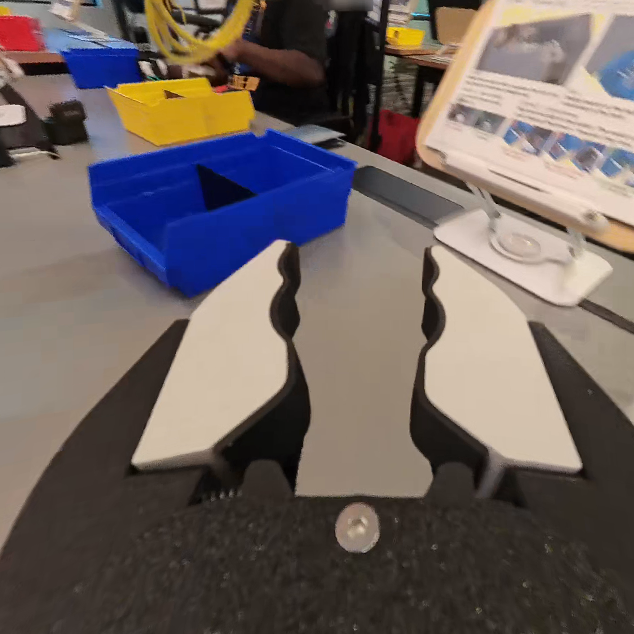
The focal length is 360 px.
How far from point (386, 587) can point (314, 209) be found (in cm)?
48.1

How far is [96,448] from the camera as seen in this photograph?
70 millimetres

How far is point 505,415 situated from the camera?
2.63 inches

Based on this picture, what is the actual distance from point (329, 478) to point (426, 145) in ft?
1.391

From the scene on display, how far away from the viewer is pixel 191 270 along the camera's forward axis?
0.416m

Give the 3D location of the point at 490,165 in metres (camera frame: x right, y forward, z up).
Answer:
(0.215, 0.398, 0.187)

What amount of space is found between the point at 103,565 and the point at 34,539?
0.012 metres

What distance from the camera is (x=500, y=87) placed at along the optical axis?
39.2 centimetres

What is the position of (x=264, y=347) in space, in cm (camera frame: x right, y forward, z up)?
(-1.1, 8.6, -0.6)

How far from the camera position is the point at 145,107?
82.1cm

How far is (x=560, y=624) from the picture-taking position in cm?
4.2

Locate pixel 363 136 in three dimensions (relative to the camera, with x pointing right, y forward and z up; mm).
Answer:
(244, 1711, 918)

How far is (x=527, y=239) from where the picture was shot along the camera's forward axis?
510 mm

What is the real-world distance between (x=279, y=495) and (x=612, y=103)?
469 mm

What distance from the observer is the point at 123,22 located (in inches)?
119.47

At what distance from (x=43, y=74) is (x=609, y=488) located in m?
2.217

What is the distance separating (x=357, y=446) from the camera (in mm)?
306
